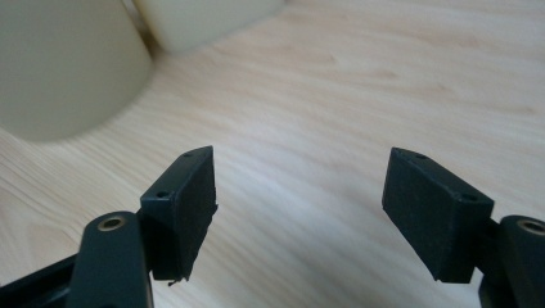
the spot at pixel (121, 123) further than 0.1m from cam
yes

